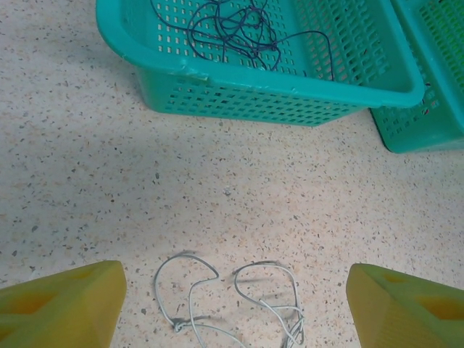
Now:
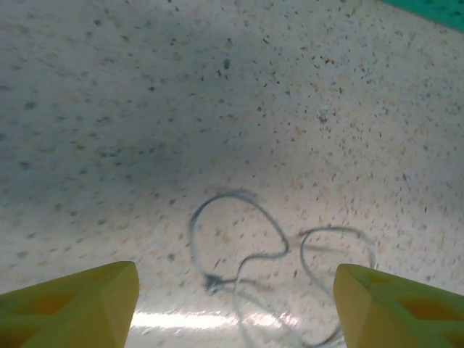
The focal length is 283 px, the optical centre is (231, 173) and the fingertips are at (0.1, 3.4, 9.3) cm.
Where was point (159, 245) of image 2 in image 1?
[133, 304]
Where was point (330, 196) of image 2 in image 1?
[247, 242]
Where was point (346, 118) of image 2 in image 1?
[242, 189]
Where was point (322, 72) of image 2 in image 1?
[219, 166]
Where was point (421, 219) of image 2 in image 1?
[318, 242]
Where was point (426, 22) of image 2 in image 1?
[276, 124]
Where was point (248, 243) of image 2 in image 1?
[197, 288]
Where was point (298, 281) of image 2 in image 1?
[242, 308]
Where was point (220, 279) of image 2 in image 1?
[182, 320]
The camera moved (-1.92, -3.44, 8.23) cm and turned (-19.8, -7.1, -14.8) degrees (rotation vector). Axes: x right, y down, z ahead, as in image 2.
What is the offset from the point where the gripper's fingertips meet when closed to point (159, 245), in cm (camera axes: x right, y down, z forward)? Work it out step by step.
Match in image 1: (133, 304)
Lens distortion: small
With the camera's turn undone = (133, 304) rotated by (19.8, 7.1, 14.8) degrees = (162, 175)
Shift in y = 175 - 245 = -70 px
Pixels from centre = 175 - 173 = 2 px
Depth = (focal length * move down - pixels from centre * move ahead) / shift = (283 * (-3.44) - 2 * 8.23) / (-70) = (-973.52 - 16.46) / (-70) = -989.98 / (-70) = 14.1 cm
Right of the camera = (x - centre x) * depth / focal length = (159 - 231) * 14.1 / 283 = -3.6 cm
Down from the camera = (y - centre y) * depth / focal length = (245 - 173) * 14.1 / 283 = 3.6 cm
Offset = (right, down, depth) - fingertips = (-3.6, 3.6, 14.1) - (0.1, 3.4, 9.3) = (-3.7, 0.2, 4.8) cm
Between the fingers? no
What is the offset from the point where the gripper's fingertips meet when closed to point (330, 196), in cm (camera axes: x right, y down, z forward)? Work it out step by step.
Match in image 1: (247, 242)
Lens distortion: small
With the camera's turn undone = (247, 242) rotated by (19.8, 7.1, 14.8) degrees = (276, 150)
Shift in x = 276 - 330 = -54 px
Pixels from centre = 276 - 231 = 45 px
Depth = (focal length * move right - pixels from centre * move ahead) / shift = (283 * (-1.92) - 45 * 8.23) / (-54) = (-543.36 - 370.35) / (-54) = -913.71 / (-54) = 16.9 cm
Right of the camera = (x - centre x) * depth / focal length = (330 - 231) * 16.9 / 283 = 5.9 cm
Down from the camera = (y - centre y) * depth / focal length = (196 - 173) * 16.9 / 283 = 1.4 cm
Offset = (right, down, depth) - fingertips = (5.9, 1.4, 16.9) - (0.1, 3.4, 9.3) = (5.8, -2.0, 7.6) cm
Between the fingers? no
